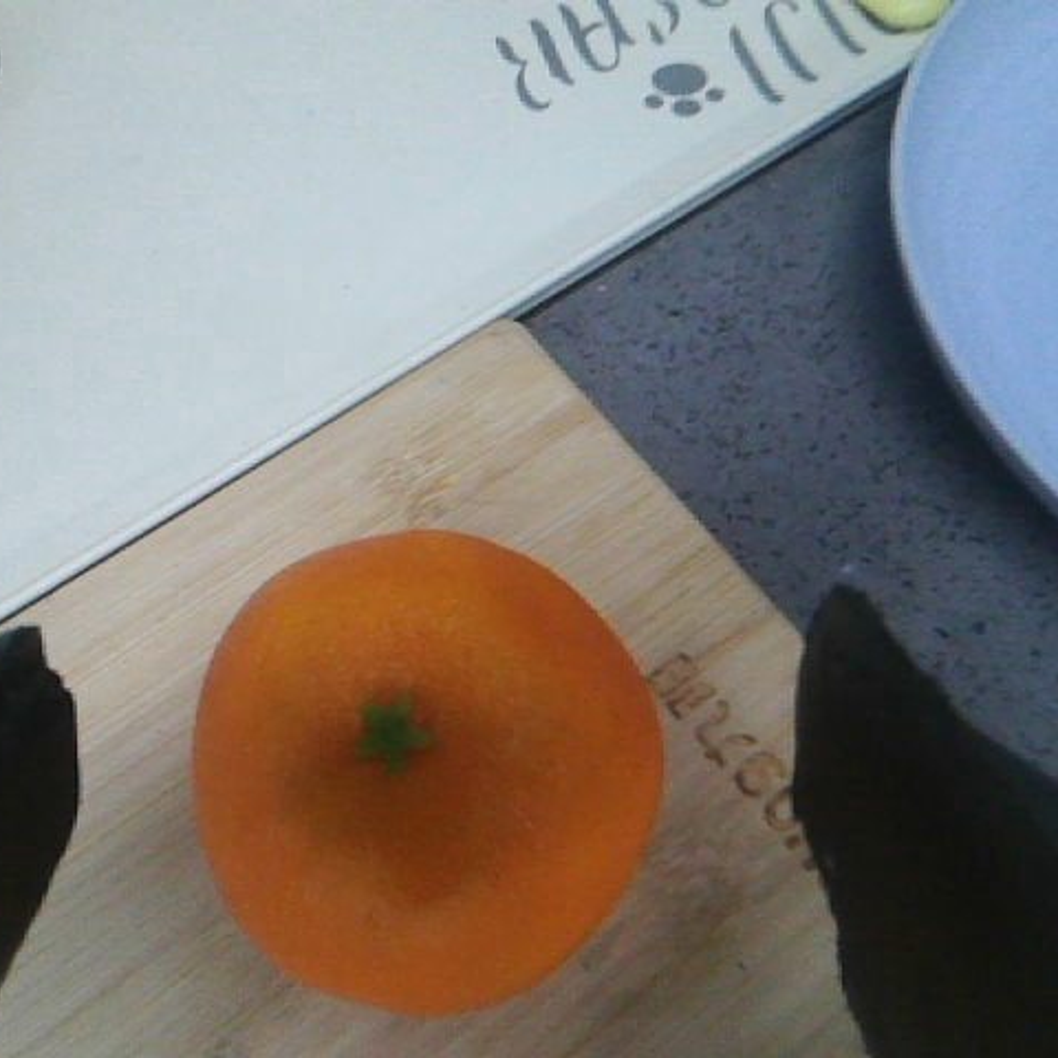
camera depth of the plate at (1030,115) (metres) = 0.270
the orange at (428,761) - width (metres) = 0.070
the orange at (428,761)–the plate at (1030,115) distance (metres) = 0.228
